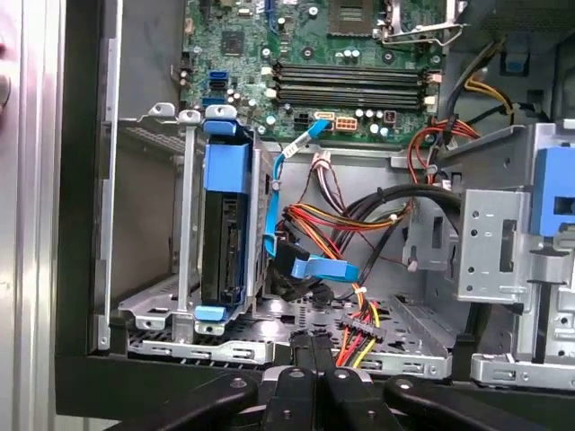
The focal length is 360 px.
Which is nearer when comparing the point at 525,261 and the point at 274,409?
the point at 274,409

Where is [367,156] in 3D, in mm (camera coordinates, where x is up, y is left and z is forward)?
(62, -79, 347)

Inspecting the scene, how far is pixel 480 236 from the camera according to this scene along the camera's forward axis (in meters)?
0.191

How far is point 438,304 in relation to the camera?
0.310 meters

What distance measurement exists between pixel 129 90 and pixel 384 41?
230mm

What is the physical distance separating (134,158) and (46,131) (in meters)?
0.184

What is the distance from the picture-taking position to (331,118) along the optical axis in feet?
1.082

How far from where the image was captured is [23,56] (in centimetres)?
37.1

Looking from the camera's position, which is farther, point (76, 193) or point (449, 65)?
point (449, 65)

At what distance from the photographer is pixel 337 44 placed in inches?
13.21

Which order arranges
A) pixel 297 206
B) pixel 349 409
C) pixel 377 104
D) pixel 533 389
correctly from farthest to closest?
pixel 377 104 > pixel 297 206 > pixel 533 389 > pixel 349 409

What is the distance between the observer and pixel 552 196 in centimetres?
18.0

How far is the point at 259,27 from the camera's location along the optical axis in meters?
0.339

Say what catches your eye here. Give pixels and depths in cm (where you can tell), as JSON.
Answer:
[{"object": "disk", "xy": [222, 235], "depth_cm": 20.8}, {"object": "thin blue cable", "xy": [289, 153]}, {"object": "motherboard", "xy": [350, 73], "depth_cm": 33.1}, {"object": "drive cage", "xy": [154, 301], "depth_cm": 23.5}]

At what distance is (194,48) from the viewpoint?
1.124 feet

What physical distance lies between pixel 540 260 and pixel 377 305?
0.545ft

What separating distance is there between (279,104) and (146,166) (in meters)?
0.136

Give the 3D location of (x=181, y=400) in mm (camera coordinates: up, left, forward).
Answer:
(-50, 29, 97)
